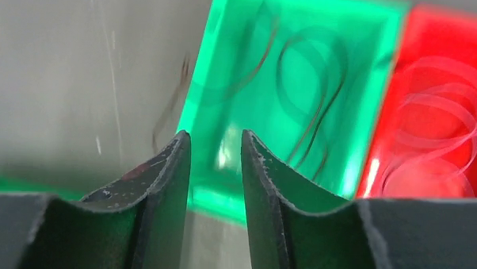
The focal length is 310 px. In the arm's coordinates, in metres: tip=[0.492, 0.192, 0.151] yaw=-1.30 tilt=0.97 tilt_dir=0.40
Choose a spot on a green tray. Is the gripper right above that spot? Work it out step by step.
Green tray: pixel (330, 36)
Going straight down, the gripper lands at: (243, 130)
Offset right in the picture ≈ 0.074 m
Offset up in the picture ≈ 0.079 m
Picture right, in the arm's axes = (cos(yaw), sin(yaw)) = (cos(-1.30), sin(-1.30)) = (0.267, -0.964)
Picture up, in the arm's axes = (-sin(yaw), cos(yaw)) = (0.964, 0.267)
Move = offset right × picture right + offset up × picture up = 0.074 × (0.267, -0.964) + 0.079 × (0.964, 0.267) = (0.096, -0.050) m
Goal = tip + move = (0.492, 0.192) + (0.096, -0.050) = (0.588, 0.142) m
Distance to move = √(0.096² + (-0.050)²) = 0.108 m
Lined up (within 0.02 m)? 0.108 ≥ 0.02, so no
